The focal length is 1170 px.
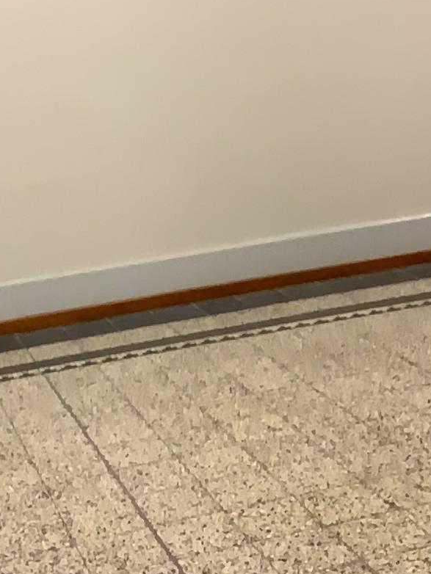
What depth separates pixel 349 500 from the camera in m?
3.13

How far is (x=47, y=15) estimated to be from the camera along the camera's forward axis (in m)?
4.84

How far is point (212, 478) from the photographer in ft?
10.9

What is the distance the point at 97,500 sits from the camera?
3.24 meters
